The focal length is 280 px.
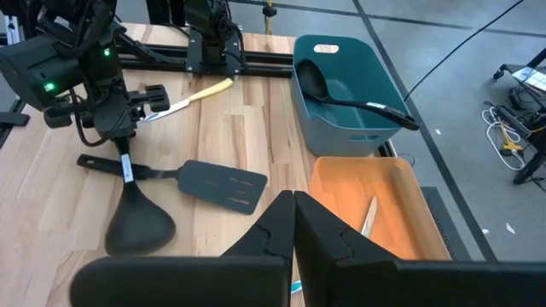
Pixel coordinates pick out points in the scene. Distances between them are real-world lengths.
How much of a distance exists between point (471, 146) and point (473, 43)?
5.070ft

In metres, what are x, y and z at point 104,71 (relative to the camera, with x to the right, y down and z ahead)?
(-0.227, -0.116, 0.376)

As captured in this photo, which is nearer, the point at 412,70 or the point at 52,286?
the point at 52,286

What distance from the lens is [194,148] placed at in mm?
537

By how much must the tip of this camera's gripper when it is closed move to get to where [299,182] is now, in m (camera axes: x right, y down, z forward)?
(0.046, 0.034, 0.422)

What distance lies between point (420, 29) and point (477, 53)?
586 mm

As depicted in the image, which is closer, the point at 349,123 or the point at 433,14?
the point at 349,123

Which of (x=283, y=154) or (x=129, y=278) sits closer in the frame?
(x=129, y=278)

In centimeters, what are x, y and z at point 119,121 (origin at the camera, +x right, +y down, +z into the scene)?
(-21.7, -4.9, 39.5)

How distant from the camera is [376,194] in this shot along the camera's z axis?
0.543 m

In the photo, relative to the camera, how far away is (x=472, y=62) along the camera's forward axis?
2.571 m

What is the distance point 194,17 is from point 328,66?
328 millimetres

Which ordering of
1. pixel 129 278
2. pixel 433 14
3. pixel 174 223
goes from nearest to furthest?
pixel 129 278, pixel 174 223, pixel 433 14

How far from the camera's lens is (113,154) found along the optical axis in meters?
0.501

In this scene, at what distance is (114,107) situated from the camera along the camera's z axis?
40.1cm

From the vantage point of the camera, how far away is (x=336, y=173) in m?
0.529

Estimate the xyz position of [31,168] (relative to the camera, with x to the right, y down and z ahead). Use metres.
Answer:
(-0.404, 0.022, 0.463)

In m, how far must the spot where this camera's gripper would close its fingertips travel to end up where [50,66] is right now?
0.367

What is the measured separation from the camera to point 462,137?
1.954 meters

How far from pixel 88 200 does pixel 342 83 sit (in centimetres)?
60.2

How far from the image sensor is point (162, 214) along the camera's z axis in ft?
1.359

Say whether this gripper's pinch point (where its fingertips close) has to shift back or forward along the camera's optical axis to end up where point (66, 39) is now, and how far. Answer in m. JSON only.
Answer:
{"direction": "forward", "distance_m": 0.216}

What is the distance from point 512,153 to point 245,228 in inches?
89.26

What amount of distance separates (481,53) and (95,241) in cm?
345.4

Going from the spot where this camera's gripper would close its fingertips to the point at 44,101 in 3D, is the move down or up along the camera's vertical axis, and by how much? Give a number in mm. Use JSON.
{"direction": "up", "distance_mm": 83}

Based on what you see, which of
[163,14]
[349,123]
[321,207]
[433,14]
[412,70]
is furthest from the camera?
[433,14]

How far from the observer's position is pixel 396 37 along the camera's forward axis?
8.591 ft
